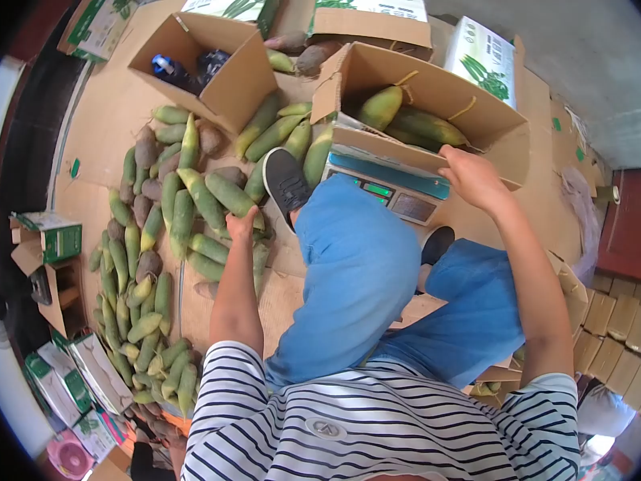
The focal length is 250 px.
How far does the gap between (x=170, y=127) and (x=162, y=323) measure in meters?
0.66

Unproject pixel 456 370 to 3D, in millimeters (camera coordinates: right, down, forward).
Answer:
(235, 232, 341)

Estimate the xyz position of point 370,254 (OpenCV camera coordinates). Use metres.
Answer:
(0.047, 0.013, 0.227)

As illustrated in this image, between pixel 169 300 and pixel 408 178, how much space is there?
32.75 inches

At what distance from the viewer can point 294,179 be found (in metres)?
0.58

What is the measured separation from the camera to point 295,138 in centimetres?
62.4

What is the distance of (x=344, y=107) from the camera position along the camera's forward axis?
0.46 m

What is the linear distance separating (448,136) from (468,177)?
269 millimetres

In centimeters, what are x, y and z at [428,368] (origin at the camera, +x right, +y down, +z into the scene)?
(19.2, 23.5, 37.4)

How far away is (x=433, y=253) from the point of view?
0.63 m

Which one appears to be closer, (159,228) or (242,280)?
(242,280)

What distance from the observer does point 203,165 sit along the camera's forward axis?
0.69 metres

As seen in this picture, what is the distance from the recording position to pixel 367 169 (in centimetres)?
58.2

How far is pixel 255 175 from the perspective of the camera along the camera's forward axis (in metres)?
0.62

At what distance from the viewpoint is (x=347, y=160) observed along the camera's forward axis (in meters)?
0.57

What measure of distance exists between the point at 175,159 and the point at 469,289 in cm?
82.9

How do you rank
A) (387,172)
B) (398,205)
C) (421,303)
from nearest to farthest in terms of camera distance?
(387,172) < (398,205) < (421,303)

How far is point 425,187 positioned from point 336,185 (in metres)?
0.29

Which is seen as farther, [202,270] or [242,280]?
[202,270]

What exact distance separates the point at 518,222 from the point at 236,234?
0.51 meters

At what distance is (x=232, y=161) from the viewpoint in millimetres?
689

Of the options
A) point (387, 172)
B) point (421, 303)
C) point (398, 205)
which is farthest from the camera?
point (421, 303)

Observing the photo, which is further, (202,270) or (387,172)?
(202,270)
